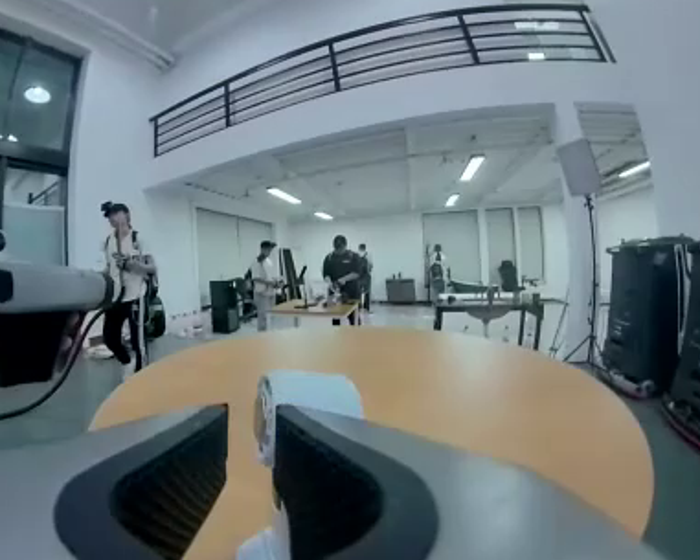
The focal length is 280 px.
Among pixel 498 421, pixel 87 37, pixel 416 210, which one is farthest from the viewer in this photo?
pixel 416 210

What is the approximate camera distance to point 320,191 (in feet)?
14.980

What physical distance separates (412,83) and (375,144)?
0.868 m

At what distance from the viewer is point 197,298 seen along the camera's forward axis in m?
4.097

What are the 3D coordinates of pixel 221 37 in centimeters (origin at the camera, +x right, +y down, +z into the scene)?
(-146.8, -332.9, 273.0)

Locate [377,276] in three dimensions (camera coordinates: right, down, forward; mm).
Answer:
(552, -72, 5709)

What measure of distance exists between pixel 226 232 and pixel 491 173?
4523 mm

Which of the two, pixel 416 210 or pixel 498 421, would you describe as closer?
pixel 498 421

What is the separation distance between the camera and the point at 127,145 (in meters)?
2.669

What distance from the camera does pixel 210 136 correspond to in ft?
8.958

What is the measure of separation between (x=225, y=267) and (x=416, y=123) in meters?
3.960

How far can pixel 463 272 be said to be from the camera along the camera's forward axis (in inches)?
222.42

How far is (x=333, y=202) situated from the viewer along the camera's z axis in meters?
5.081

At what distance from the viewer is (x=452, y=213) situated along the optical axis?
5602mm

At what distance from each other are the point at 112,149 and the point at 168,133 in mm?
824

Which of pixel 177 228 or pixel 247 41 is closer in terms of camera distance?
pixel 247 41

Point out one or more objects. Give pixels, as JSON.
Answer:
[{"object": "fan", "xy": [307, 401]}]

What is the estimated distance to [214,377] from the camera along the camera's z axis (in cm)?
55.4
